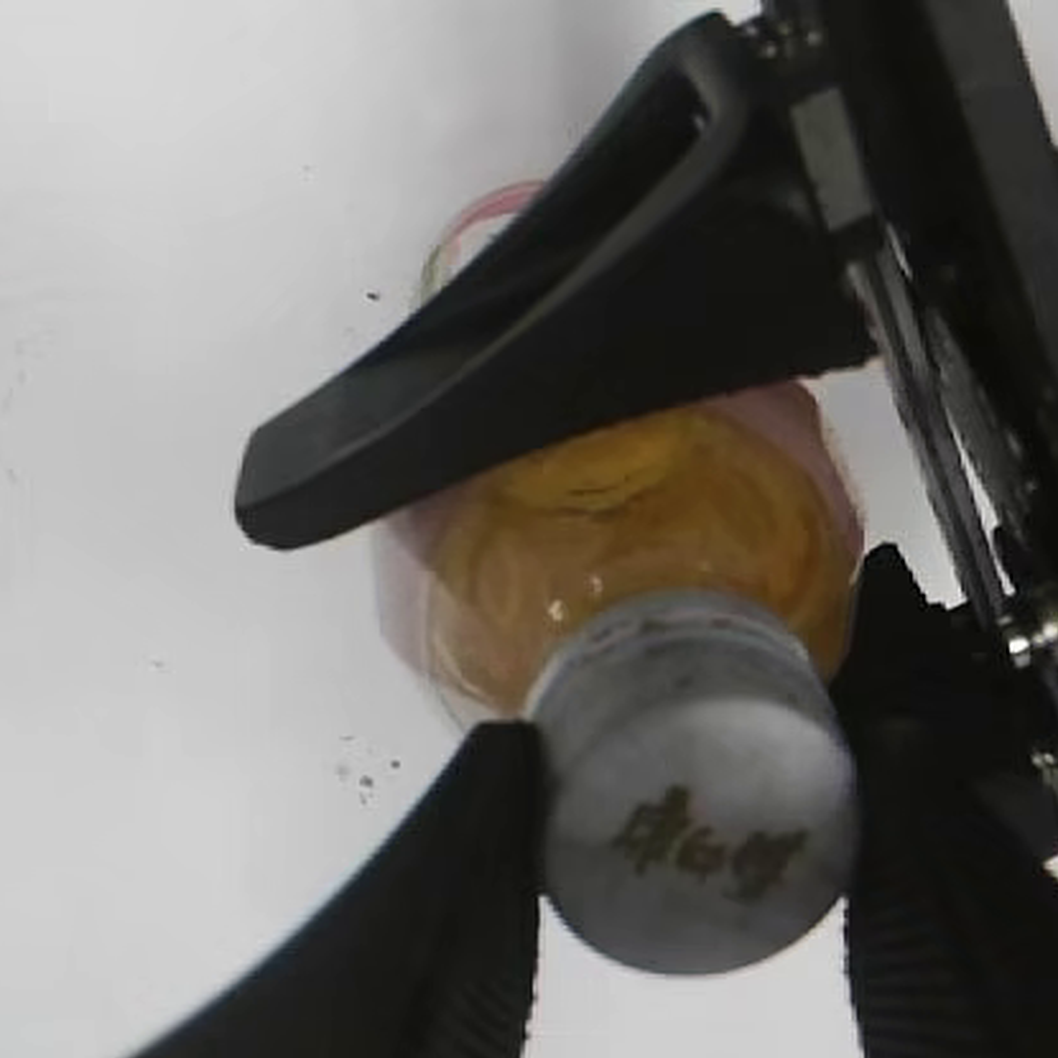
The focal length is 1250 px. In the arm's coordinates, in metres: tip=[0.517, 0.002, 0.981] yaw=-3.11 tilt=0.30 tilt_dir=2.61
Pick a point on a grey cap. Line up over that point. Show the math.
Grey cap: at (694, 817)
Spot straight below the gripper: (700, 828)
Offset right in the image ≈ -0.004 m
Offset up in the image ≈ 0.010 m
Image right, in the arm's axes = (cos(yaw), sin(yaw)) = (cos(-3.11), sin(-3.11)) = (-1.000, -0.032)
Image up, in the arm's axes = (-sin(yaw), cos(yaw)) = (0.032, -1.000)
Move = offset right × image right + offset up × image up = -0.004 × (-1.000, -0.032) + 0.010 × (0.032, -1.000) = (0.004, -0.010) m
Target = tip + move = (0.517, 0.002) + (0.004, -0.010) = (0.521, -0.008) m
Distance to move = √(0.004² + (-0.010)²) = 0.011 m
Lined up before the move (within 0.02 m)? 0.011 < 0.02, so yes
